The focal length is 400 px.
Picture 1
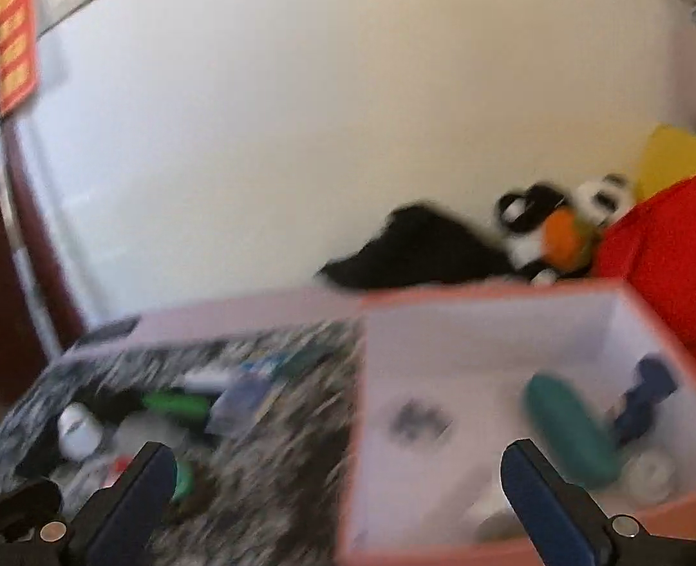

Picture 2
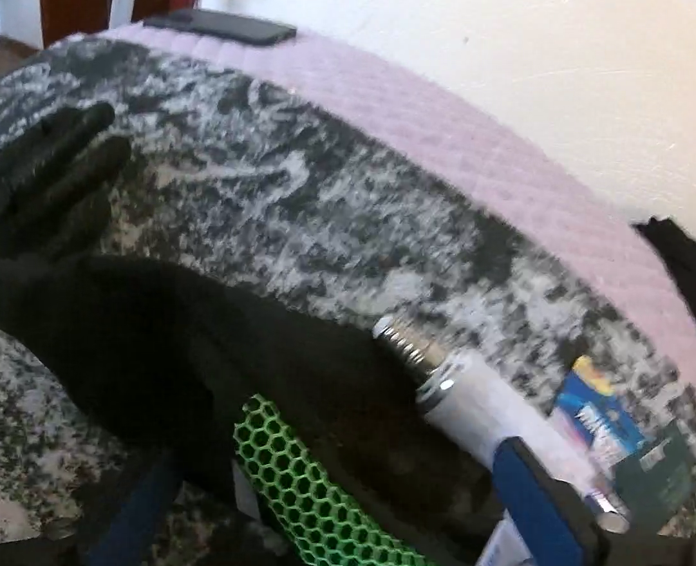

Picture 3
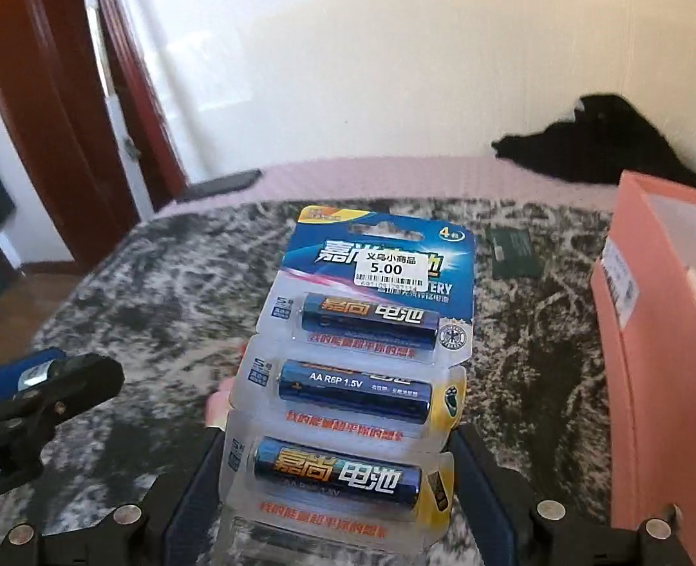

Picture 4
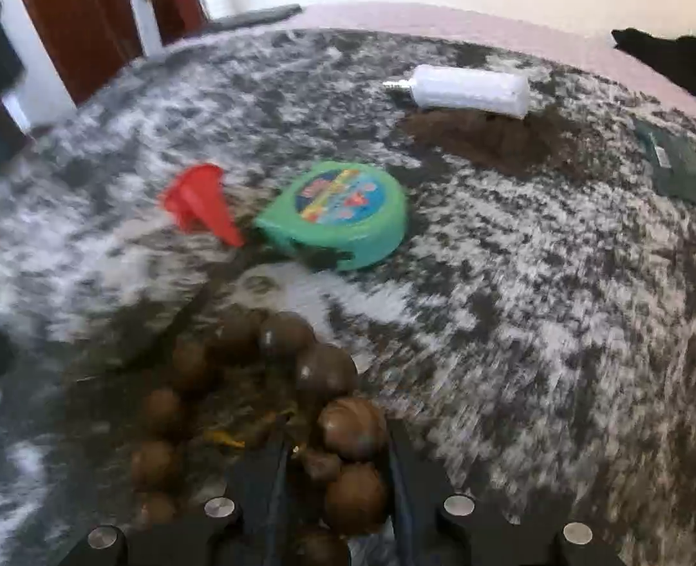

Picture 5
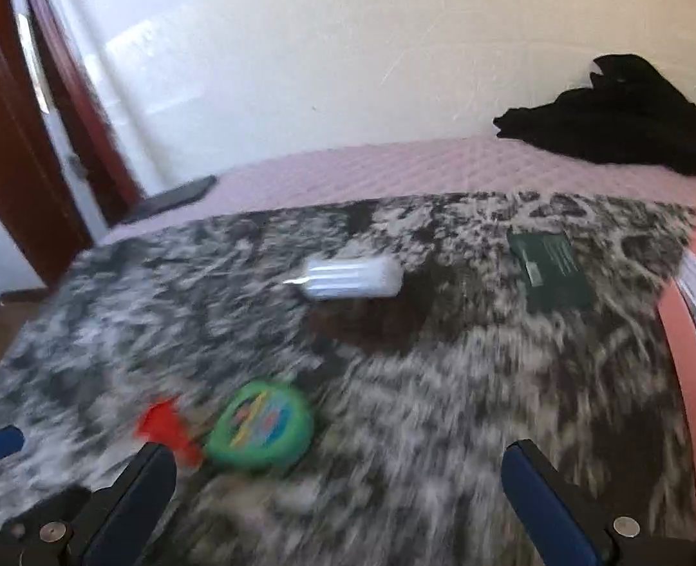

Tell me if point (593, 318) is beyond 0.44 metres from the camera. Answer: No.
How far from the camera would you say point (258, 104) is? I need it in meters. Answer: 0.657
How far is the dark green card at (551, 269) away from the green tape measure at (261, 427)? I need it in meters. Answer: 0.239
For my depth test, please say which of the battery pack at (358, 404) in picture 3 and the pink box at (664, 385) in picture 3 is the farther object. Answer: pink box
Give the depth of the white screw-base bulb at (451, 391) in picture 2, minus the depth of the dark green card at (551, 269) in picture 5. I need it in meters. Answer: -0.157
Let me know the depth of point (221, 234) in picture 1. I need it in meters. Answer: 0.896
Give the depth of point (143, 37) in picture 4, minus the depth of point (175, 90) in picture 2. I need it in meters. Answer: 0.422
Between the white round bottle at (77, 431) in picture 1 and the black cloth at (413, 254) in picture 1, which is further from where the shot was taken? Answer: black cloth
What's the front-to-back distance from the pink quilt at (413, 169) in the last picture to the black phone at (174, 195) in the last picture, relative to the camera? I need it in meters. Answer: 0.148
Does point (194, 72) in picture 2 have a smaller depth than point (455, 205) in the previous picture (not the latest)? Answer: No.
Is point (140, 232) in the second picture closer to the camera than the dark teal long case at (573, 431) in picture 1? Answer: Yes.
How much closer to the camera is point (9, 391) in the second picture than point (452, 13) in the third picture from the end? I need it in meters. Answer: 0.460
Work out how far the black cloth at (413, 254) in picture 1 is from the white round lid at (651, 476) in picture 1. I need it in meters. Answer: 0.598
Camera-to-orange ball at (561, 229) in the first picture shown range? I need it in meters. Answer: 0.601
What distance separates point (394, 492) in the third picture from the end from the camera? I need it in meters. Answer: 0.100
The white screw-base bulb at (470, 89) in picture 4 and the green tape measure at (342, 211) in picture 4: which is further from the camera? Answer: white screw-base bulb
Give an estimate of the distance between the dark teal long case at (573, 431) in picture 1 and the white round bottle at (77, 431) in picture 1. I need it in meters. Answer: 0.611
